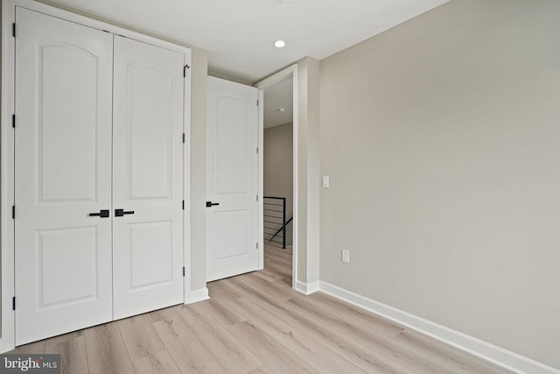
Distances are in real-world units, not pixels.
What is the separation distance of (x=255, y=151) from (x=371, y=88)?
1700mm

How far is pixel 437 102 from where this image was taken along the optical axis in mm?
2125

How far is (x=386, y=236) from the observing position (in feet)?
8.09

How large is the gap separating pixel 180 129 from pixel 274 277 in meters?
2.14

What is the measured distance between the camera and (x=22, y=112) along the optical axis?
1977 mm

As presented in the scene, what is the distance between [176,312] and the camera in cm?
253

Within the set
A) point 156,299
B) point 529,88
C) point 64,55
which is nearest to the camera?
point 529,88

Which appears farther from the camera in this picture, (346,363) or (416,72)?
(416,72)

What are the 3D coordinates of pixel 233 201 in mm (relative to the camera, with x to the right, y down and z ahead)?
(-607, 181, 3494)

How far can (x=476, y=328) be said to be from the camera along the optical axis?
1.92m

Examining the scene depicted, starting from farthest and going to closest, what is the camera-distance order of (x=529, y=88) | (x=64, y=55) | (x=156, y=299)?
(x=156, y=299), (x=64, y=55), (x=529, y=88)

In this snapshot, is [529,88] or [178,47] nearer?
[529,88]

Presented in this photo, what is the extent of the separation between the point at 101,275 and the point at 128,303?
36 centimetres

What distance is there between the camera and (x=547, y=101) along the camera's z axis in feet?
5.38

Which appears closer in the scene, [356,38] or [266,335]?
[266,335]

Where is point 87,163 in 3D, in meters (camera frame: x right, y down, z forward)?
(-1.59, -0.19, 2.22)

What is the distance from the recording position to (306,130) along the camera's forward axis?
302cm

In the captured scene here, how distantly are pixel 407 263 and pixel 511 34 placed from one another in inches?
70.5

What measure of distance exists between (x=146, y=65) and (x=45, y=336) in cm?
238

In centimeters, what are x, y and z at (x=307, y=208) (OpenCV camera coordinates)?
(31, 24, 302)

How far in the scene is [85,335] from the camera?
2117 millimetres

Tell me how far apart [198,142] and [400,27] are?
2171mm

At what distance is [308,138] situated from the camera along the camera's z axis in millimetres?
3018
